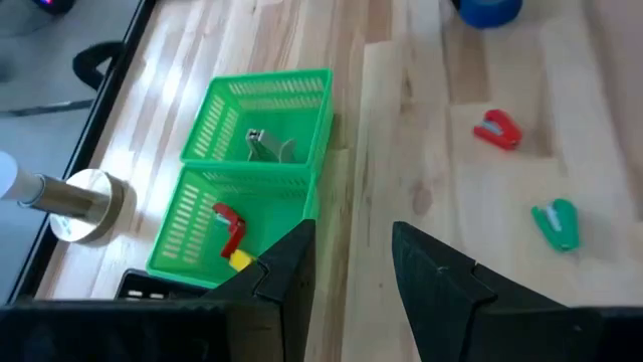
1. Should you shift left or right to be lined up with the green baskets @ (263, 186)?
The green baskets @ (263, 186)? left.
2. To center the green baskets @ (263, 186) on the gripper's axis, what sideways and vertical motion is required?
It's 73 mm left and 62 mm down.
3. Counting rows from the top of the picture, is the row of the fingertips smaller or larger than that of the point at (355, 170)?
The row number is larger for the fingertips.
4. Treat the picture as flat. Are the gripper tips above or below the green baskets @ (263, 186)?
The gripper tips appear below the green baskets @ (263, 186) in the picture.
